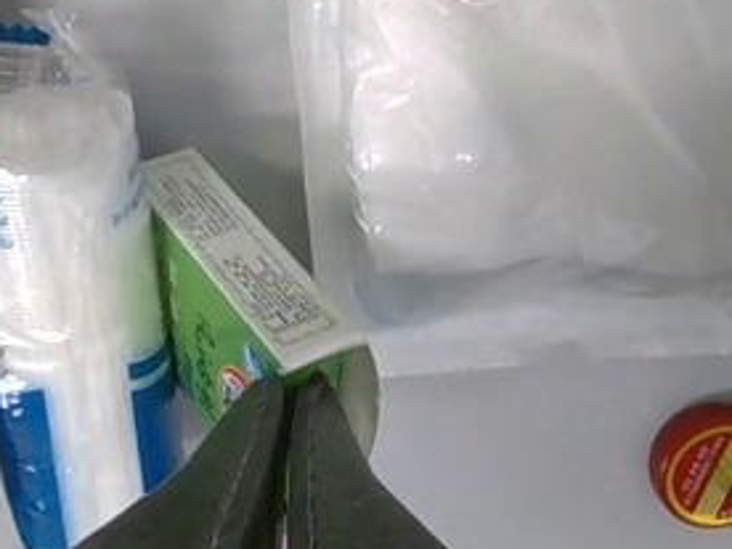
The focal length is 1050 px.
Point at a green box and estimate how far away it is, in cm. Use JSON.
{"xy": [234, 282], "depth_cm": 15.2}
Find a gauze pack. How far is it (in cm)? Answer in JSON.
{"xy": [587, 43], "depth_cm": 15.9}
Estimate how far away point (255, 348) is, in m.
0.144
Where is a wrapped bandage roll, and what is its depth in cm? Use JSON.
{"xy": [57, 282], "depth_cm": 15.8}
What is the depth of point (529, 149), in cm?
16.7
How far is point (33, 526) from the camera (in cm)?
17.4
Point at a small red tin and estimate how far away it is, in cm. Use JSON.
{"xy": [714, 462], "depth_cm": 20.6}
